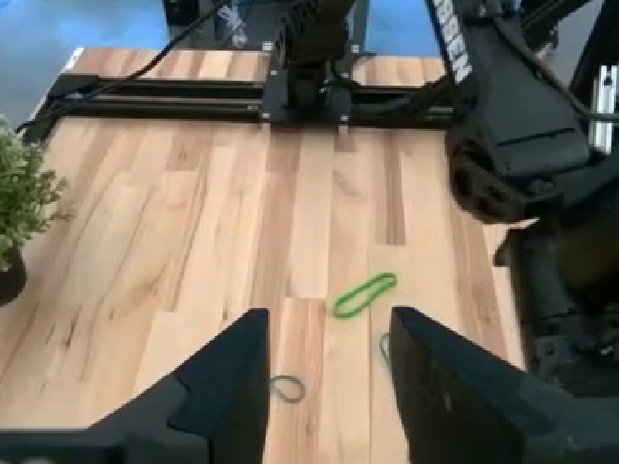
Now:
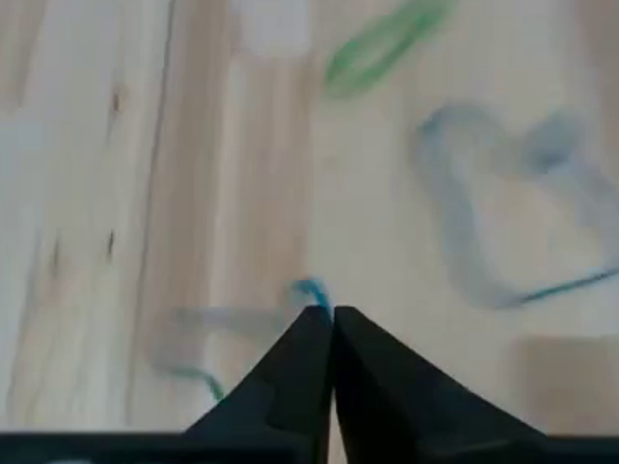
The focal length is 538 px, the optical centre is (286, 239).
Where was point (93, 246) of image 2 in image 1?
hidden
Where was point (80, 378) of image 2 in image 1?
hidden
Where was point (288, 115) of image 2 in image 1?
[312, 328]
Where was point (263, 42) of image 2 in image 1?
[301, 291]
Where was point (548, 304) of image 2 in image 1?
hidden
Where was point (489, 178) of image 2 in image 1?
hidden
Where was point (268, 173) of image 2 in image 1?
[301, 357]
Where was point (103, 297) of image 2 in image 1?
hidden
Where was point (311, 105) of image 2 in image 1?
[324, 324]
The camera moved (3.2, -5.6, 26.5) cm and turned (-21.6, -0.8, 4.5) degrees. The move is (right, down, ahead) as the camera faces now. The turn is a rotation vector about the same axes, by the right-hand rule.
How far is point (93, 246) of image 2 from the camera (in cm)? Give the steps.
In image 1: hidden, so can't triangulate
Depth ≈ 25.6 cm
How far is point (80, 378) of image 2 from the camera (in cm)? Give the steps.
In image 1: hidden, so can't triangulate
Depth ≈ 23.5 cm
